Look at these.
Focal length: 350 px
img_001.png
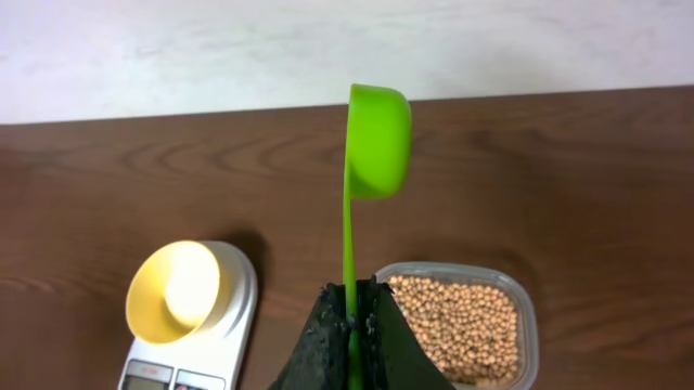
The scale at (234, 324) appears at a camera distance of 426mm.
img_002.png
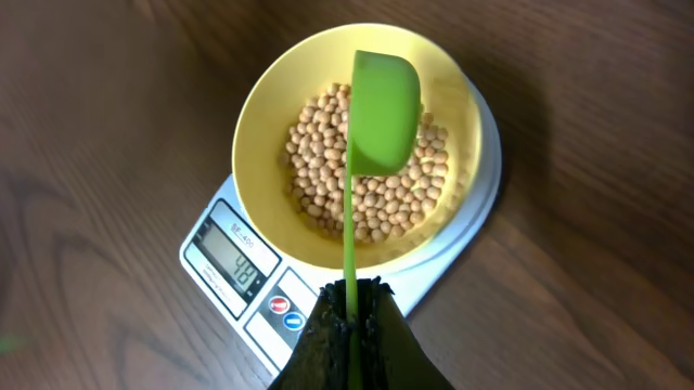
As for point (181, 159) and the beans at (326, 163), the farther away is point (181, 159).
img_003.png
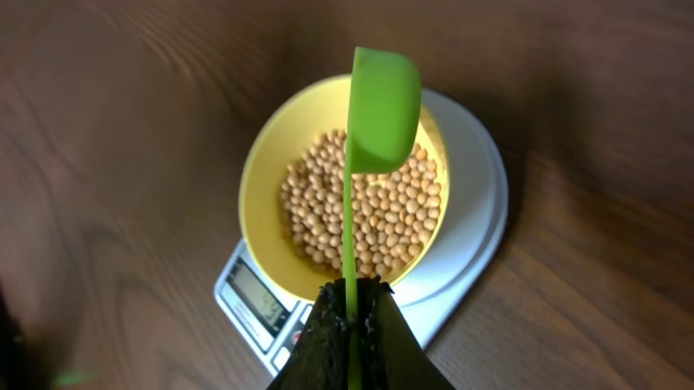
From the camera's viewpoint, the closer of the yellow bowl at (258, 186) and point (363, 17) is the yellow bowl at (258, 186).
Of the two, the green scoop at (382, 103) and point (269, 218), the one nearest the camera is the green scoop at (382, 103).
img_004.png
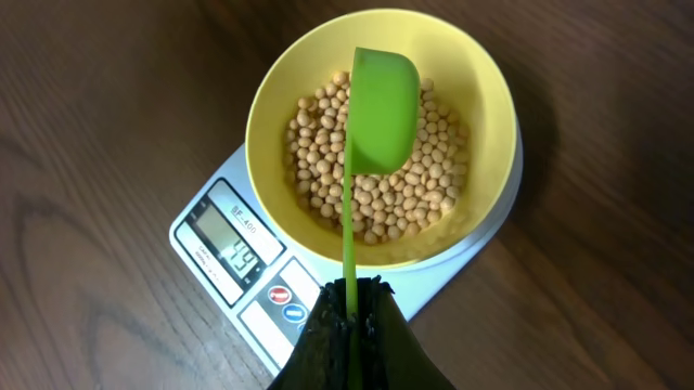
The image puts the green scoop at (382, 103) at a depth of 120mm.
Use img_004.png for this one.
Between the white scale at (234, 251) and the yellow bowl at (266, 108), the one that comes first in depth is the yellow bowl.
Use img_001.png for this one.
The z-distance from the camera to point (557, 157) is 466mm.
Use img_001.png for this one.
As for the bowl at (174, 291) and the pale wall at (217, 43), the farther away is the pale wall.
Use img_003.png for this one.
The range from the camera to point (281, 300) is 251mm.
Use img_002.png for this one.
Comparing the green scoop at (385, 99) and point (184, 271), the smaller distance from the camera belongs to the green scoop at (385, 99).
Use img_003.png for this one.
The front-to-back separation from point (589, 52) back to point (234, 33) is 164mm.
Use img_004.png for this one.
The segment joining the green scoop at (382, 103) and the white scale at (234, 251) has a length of 156mm.
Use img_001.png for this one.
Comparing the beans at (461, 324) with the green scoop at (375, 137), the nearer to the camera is the green scoop.
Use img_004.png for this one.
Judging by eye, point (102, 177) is 281mm from the camera.
